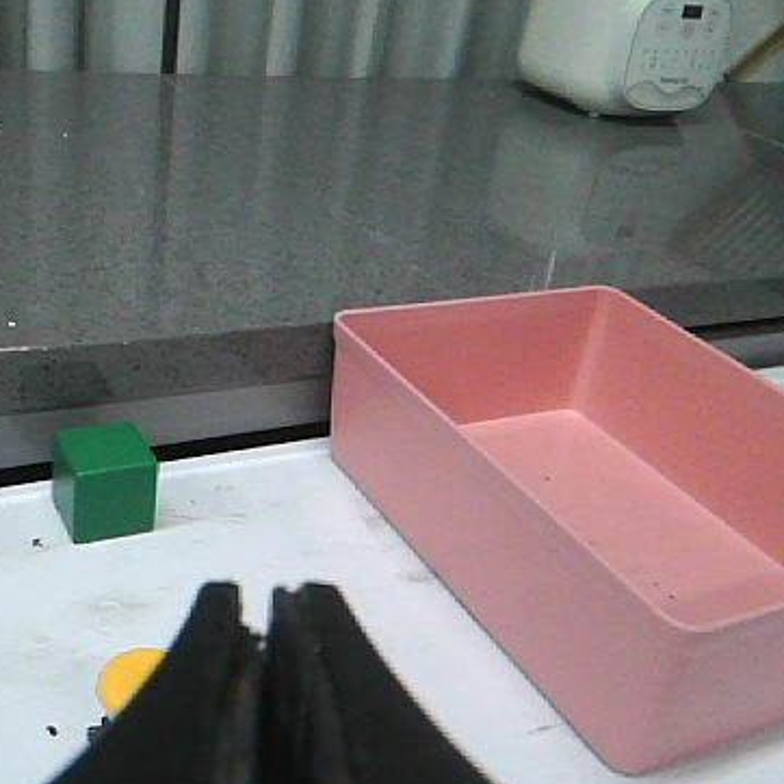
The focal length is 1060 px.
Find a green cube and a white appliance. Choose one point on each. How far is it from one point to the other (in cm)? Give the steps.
Green cube: pixel (102, 464), depth ≈ 58.9 cm
White appliance: pixel (629, 22), depth ≈ 120.4 cm
Difference in the image plane ≈ 68.0 cm
Depth difference = 120.4 - 58.9 = 61.5 cm
Straight-line distance = √(difference in the image plane² + depth difference²) = √(68.0² + 61.5²) = 91.7 cm
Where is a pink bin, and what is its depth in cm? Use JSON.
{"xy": [704, 564], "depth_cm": 65.8}
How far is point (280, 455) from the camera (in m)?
0.71
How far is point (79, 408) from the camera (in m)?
0.64
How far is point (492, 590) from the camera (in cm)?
55.9
